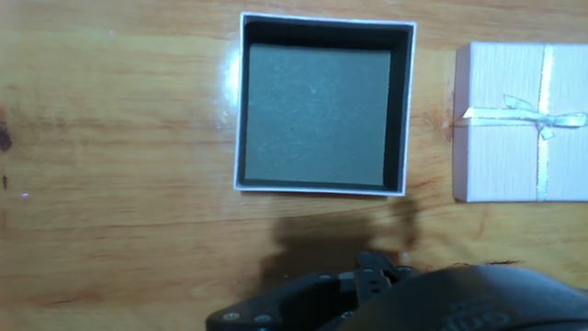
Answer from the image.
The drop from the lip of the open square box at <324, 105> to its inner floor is 2.7 inches.
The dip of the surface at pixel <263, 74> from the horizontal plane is 1 deg.
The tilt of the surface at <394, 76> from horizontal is 89 deg.
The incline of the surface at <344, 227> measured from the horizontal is 0 deg.
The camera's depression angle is 86 deg.
